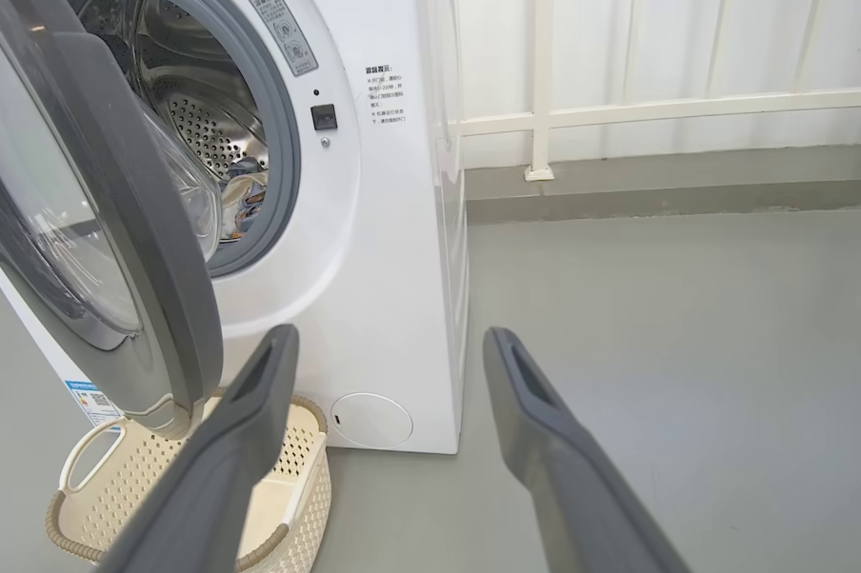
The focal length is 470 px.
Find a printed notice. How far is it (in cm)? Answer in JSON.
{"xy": [383, 81], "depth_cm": 38.0}
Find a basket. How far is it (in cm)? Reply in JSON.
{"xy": [91, 507], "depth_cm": 52.6}
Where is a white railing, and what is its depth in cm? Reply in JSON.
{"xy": [582, 117], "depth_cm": 114.0}
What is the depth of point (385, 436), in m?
0.606
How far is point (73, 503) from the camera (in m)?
0.506
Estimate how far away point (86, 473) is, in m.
0.533
